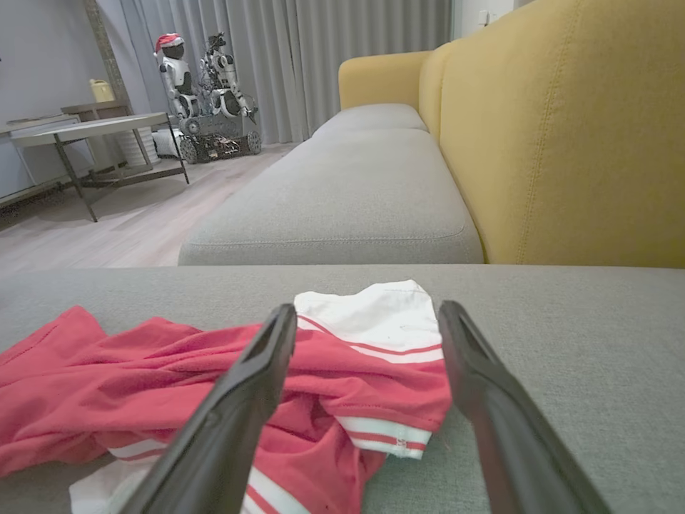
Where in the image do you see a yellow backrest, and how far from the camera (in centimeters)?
[604, 135], 41.5 centimeters

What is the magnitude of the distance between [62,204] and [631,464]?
3030 millimetres

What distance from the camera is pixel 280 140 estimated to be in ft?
12.510

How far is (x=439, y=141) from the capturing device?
140.0cm

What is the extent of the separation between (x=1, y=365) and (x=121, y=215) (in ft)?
6.499

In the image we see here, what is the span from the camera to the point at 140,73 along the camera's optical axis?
3715 mm

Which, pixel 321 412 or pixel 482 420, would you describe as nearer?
pixel 482 420

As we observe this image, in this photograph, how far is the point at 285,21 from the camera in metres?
3.357

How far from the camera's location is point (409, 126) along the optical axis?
1.601m

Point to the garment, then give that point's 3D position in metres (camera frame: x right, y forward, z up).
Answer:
[191, 385], at (-0.091, 0.212, -0.078)

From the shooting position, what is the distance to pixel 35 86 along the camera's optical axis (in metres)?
2.597

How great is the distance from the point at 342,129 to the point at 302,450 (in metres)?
1.590

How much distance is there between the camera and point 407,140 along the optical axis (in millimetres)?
1198

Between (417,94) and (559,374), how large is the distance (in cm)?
269.9

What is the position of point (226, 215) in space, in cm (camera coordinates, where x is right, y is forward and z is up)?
(-22.4, 70.3, 8.0)

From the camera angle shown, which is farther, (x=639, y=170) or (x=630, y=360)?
(x=639, y=170)

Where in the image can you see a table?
[98,128]

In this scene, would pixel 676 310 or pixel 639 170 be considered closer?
pixel 676 310

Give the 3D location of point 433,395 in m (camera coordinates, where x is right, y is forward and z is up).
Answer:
(0.052, 0.192, -0.079)

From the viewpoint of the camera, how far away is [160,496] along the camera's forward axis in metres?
0.053
